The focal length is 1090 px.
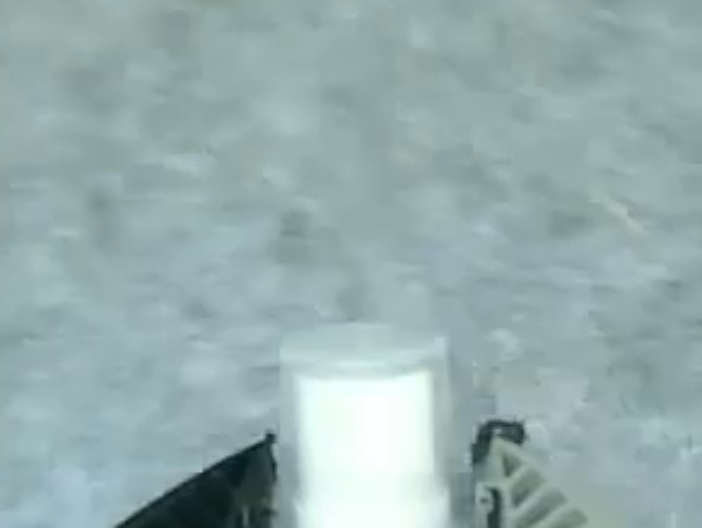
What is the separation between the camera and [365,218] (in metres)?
0.145

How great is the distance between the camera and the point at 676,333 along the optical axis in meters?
0.144

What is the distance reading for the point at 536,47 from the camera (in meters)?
0.139

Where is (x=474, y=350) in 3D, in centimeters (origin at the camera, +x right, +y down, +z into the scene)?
(1.7, 1.2, 14.7)

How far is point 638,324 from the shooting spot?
144mm

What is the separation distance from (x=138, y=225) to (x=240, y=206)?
14 mm

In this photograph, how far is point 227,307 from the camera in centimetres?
14.8

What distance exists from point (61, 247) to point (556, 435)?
72 mm

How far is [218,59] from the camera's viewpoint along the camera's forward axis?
0.468 feet

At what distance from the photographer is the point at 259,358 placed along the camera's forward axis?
0.489ft

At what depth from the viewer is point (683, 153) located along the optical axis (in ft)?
0.460

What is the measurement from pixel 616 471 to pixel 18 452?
0.275ft

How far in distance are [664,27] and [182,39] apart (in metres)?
0.061

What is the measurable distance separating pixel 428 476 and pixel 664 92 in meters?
0.057

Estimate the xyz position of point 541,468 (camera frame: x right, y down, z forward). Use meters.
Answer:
(0.022, 0.024, 0.128)

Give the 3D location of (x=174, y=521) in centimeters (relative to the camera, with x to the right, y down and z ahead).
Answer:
(-1.9, 2.8, 11.8)

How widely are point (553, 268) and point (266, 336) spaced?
4.0 cm

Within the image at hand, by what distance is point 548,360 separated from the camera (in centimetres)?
14.6
